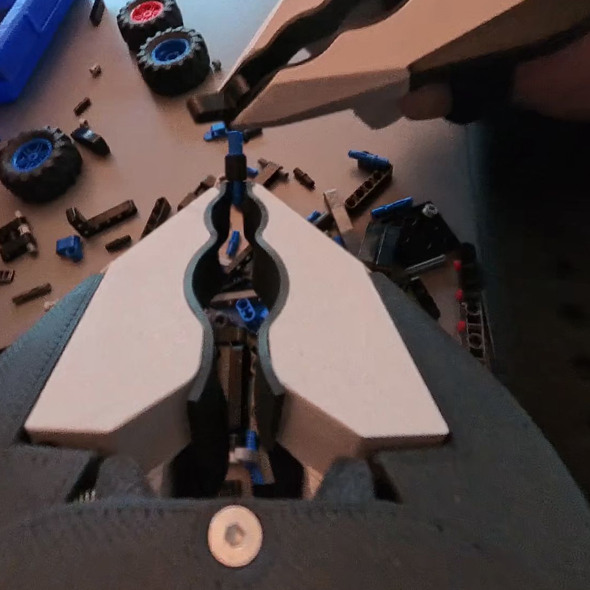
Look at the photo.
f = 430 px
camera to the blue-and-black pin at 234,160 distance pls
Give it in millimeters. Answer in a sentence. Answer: The camera sees the blue-and-black pin at 234,160 at a depth of 135 mm.
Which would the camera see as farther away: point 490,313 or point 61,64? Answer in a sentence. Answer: From the camera's viewpoint, the farther of point 490,313 and point 61,64 is point 61,64.
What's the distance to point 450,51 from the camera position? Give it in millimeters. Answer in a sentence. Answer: The photo places point 450,51 at a depth of 130 mm.
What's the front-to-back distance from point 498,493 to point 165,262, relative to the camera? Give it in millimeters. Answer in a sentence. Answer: The distance from the camera to point 165,262 exceeds that to point 498,493 by 29 mm.
